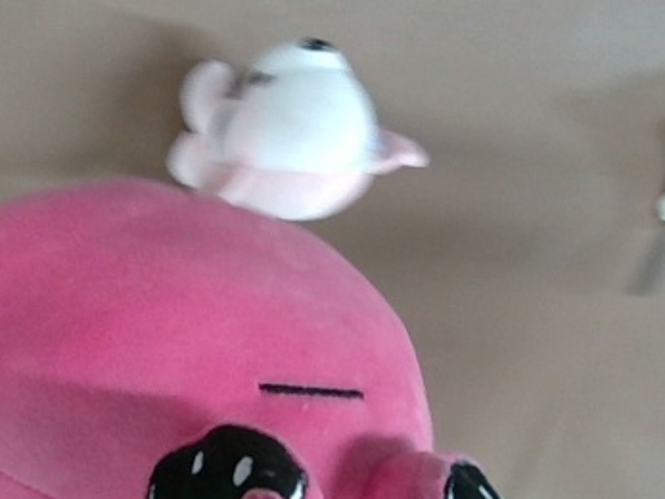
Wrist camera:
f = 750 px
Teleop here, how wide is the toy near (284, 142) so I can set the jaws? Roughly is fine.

A grasp on the toy near (284, 142) requires a jaw opening of about 0.11 metres.

